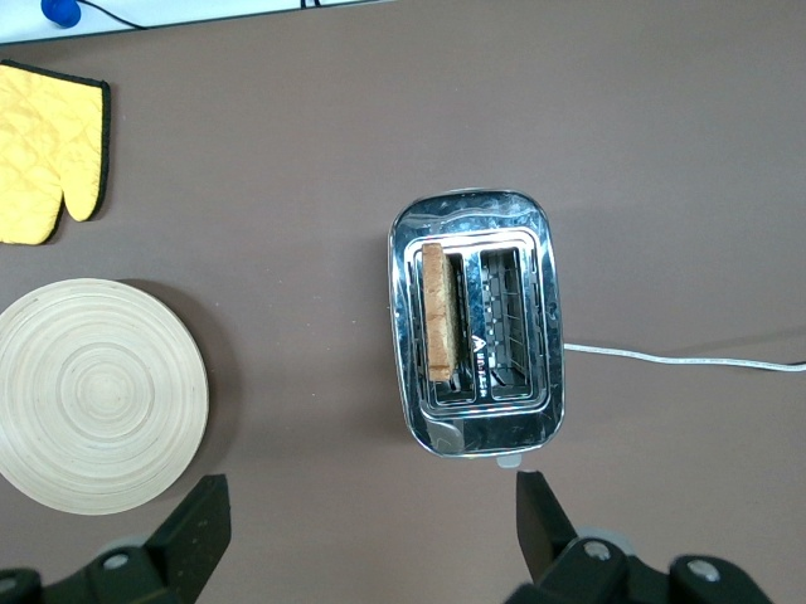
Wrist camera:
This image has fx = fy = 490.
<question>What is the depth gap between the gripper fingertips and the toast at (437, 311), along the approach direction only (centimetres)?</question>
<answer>24.4 centimetres</answer>
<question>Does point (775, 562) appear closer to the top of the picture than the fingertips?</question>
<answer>no</answer>
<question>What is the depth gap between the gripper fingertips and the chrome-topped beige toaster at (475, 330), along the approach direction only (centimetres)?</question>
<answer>28.3 centimetres</answer>
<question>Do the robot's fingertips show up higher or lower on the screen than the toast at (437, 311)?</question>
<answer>lower</answer>
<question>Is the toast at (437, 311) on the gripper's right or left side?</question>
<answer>right</answer>
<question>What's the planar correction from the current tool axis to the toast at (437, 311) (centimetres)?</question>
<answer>3.9 centimetres to the right, 2.5 centimetres up</answer>
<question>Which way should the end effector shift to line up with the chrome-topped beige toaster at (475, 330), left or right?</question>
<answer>right</answer>
